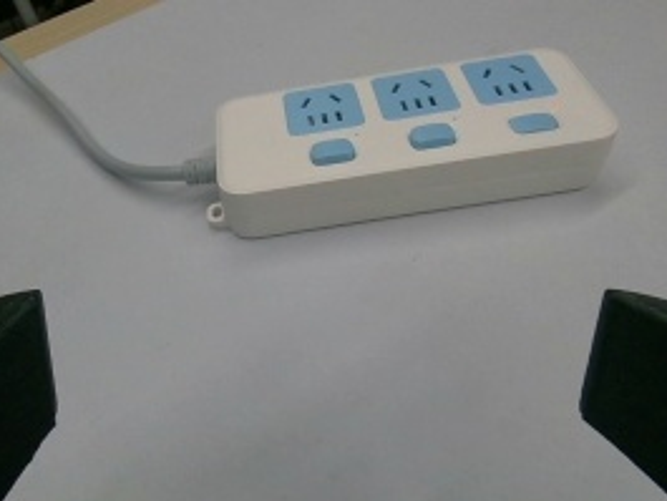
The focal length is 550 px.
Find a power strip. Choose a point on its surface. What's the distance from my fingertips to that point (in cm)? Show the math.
Where the fingertips would meet: at (323, 338), depth ~ 11.4 cm
Power strip: at (479, 132), depth ~ 22.9 cm
Ahead = object depth - fingertip depth = 22.9 - 11.4 = 11.5 cm
Right of the fingertips ~ 7.5 cm
Down from the fingertips ~ -7.9 cm
Distance = sqrt(ahead**2 + right**2 + down**2) = sqrt(11.5**2 + 7.5**2 + (-7.9)**2) = 15.8 cm
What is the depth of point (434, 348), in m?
0.203
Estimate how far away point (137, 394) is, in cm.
21.0
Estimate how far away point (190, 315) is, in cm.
22.9
